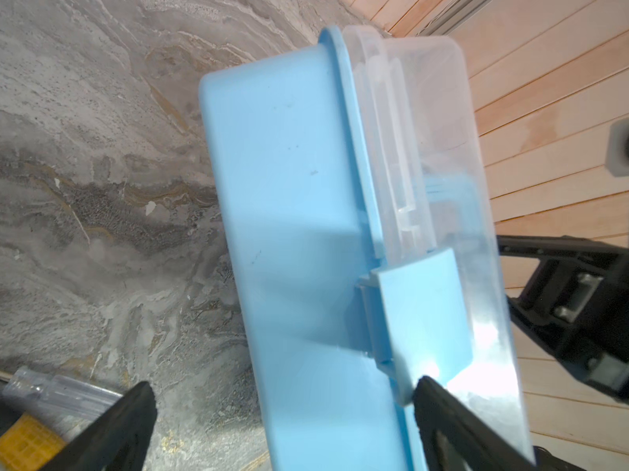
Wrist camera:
Tap the blue latch at column 420, row 314 on its side nearest the yellow handle at column 24, row 442. Does it scoot left or right as the camera sees it?
(A) left
(B) right

(B)

Seen from the camera, which direction should I sweep my arm to get from the yellow handle at column 24, row 442 over to the blue latch at column 420, row 314: right or left?
(A) left
(B) right

(B)

If this picture were rotated 90 degrees clockwise, which of the yellow handle at column 24, row 442 or the blue latch at column 420, row 314 would be further left?
(A) the blue latch
(B) the yellow handle

(B)

